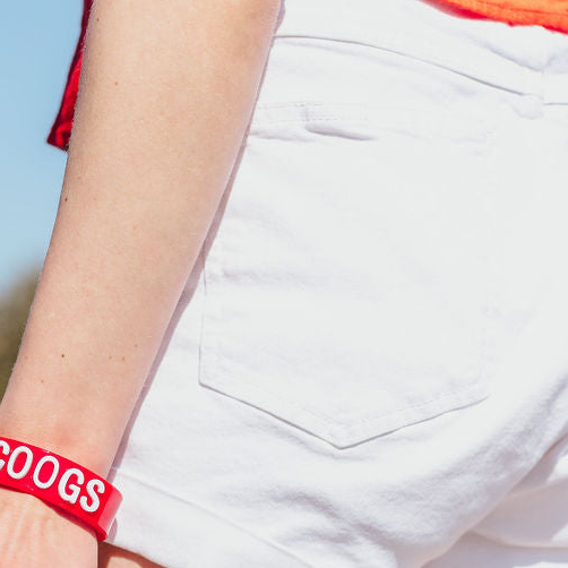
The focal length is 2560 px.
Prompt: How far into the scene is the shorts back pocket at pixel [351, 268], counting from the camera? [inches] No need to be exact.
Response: The camera is 40 inches from the shorts back pocket at pixel [351, 268].

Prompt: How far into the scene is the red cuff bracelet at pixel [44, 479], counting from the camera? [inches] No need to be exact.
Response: The camera is 41 inches from the red cuff bracelet at pixel [44, 479].

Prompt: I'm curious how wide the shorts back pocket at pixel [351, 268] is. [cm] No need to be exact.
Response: 14 centimeters, roughly.

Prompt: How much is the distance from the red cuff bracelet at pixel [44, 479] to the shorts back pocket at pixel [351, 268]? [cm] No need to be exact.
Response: About 15 centimeters apart.

